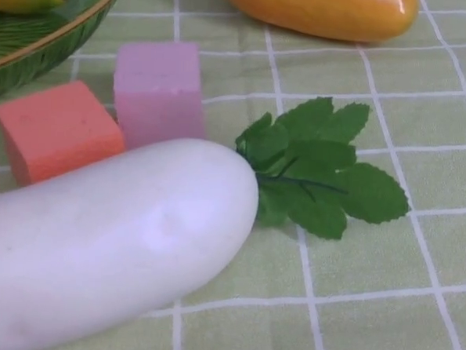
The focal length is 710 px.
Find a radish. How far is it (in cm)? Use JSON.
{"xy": [48, 250], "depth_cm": 20.4}
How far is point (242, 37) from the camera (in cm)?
38.1
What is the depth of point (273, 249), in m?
0.275
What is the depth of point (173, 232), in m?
0.218
